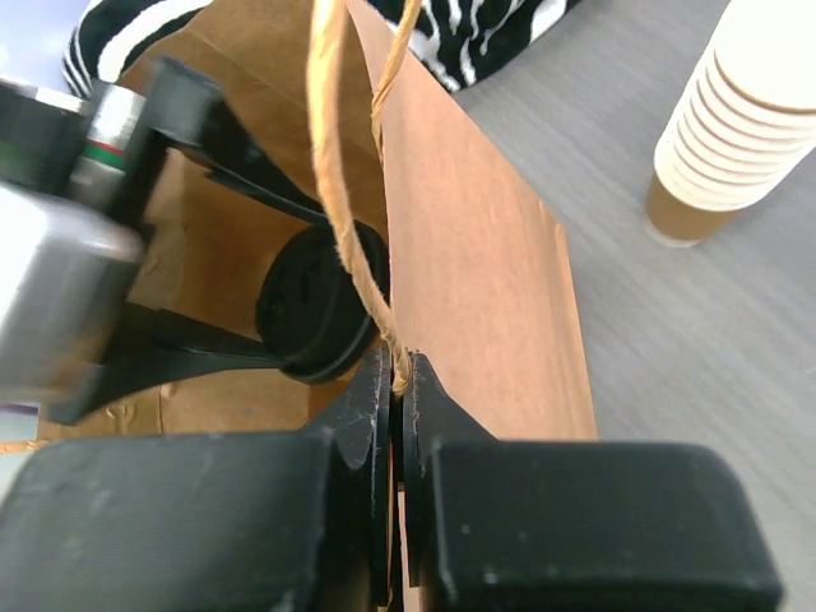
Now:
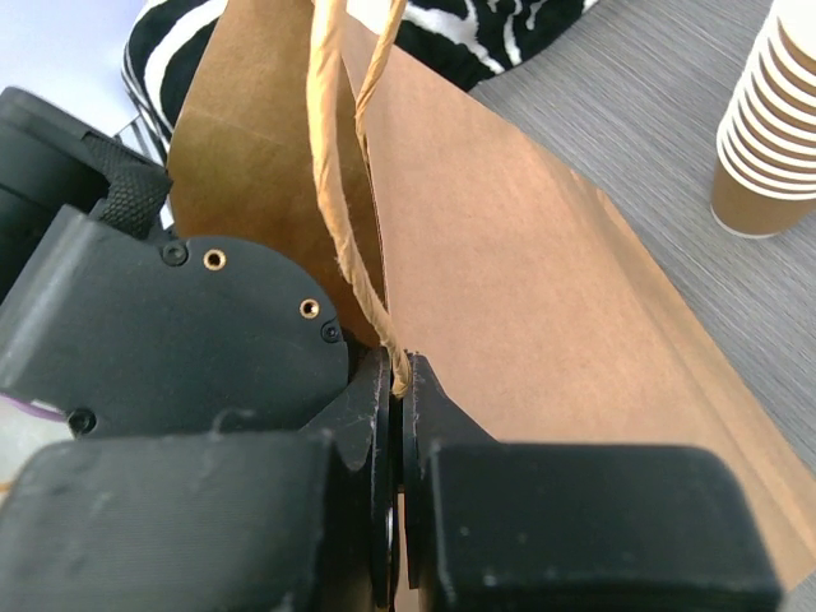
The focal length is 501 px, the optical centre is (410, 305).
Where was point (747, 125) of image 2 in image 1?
[683, 144]
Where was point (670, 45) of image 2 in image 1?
[605, 77]
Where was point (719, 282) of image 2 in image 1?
[654, 284]
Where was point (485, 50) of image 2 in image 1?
[444, 68]
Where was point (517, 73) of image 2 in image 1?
[471, 92]
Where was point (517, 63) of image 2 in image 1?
[471, 82]
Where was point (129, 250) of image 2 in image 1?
moved
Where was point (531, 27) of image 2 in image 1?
[483, 51]
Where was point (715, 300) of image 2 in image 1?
[651, 299]
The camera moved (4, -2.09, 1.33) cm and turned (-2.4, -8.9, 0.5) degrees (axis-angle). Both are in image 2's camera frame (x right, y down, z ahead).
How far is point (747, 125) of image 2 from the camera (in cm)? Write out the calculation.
Same point in image 1: (683, 144)
Lens distortion: small
Without the rotation = (683, 144) rotated by (2.4, 8.9, -0.5) degrees = (798, 99)
Disparity in x = 798 - 747 = 51 px
Pixels from centre = 798 - 410 = 388 px
Depth = (focal length · move right - pixels from centre · move ahead) / disparity = (501 · 4 - 388 · 1.33) / 51 = (2004 - 516.04) / 51 = 1487.96 / 51 = 29.2 cm
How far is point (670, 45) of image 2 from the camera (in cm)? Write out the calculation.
Same point in image 1: (605, 77)
Lens distortion: small
Without the rotation = (605, 77) rotated by (2.4, 8.9, -0.5) degrees = (704, 30)
Disparity in x = 704 - 670 = 34 px
Pixels from centre = 704 - 410 = 294 px
Depth = (focal length · move right - pixels from centre · move ahead) / disparity = (501 · 4 - 294 · 1.33) / 34 = (2004 - 391.02) / 34 = 1612.98 / 34 = 47.4 cm
